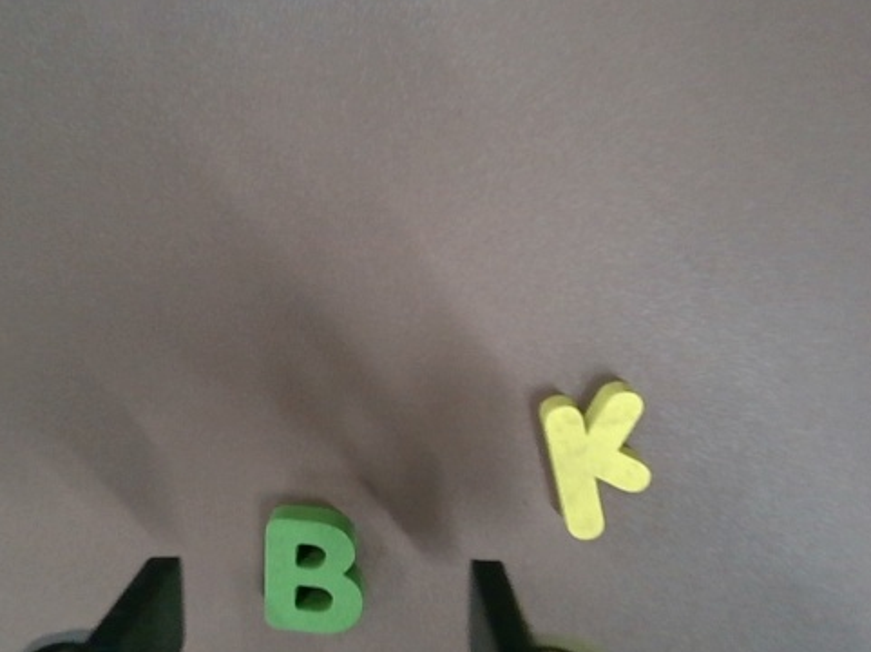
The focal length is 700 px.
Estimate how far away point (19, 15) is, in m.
0.156
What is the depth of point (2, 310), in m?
0.173
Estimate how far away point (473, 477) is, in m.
0.170
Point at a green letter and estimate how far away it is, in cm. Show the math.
Position in the image: (312, 573)
Opposite edges: (314, 508), (314, 631)
Apparent size = 631 − 508 = 123 px
True size ≈ 3.2 cm
Distance = focal length × true size ÷ apparent size = 700 × 3.2 ÷ 123 = 18.2 cm
